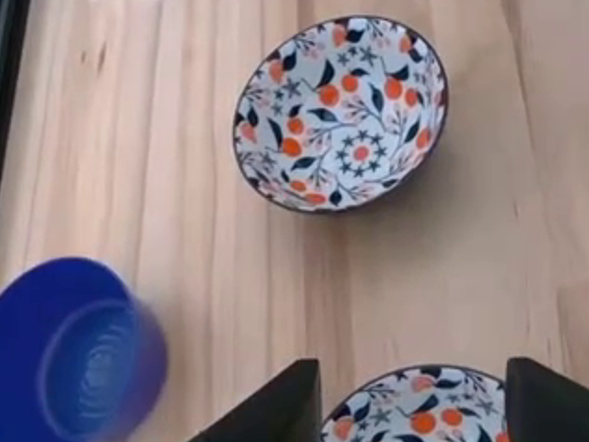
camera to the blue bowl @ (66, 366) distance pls 38.6 centimeters.
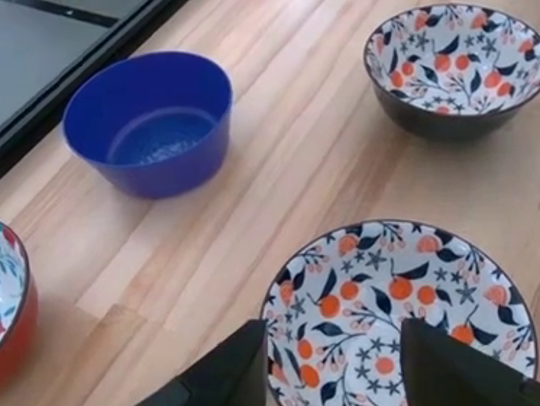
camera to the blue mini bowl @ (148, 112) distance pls 37.5 centimeters.
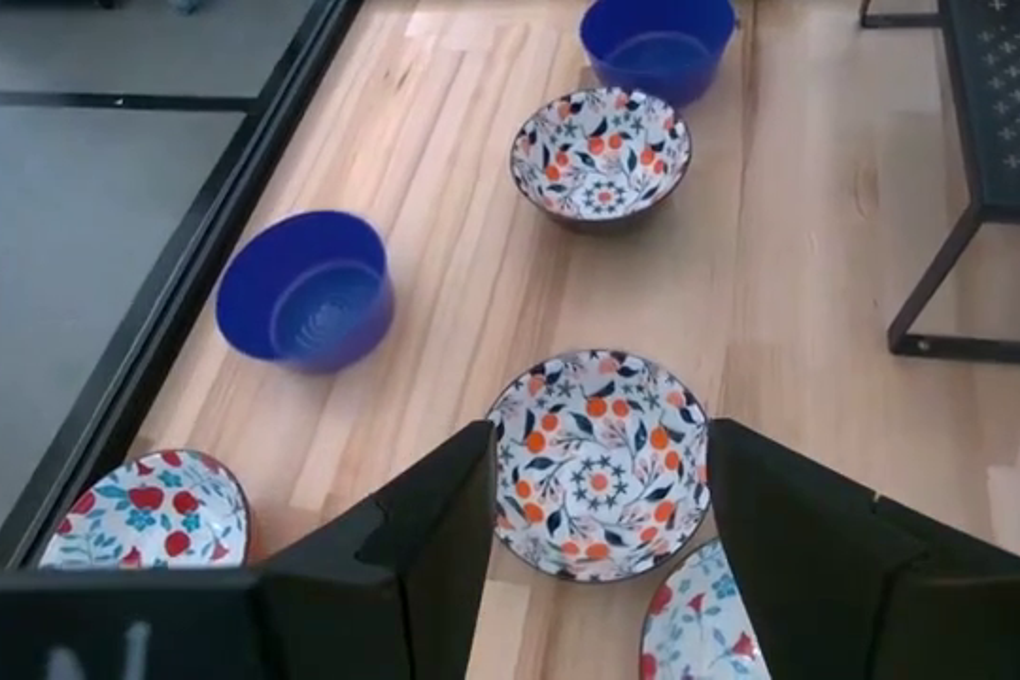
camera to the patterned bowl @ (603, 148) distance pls 45.0 centimeters.
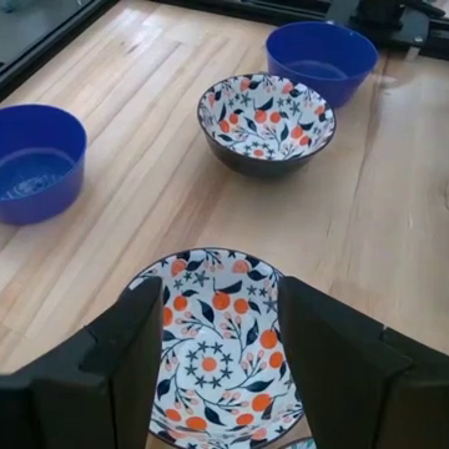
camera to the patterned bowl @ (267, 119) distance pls 39.8 centimeters.
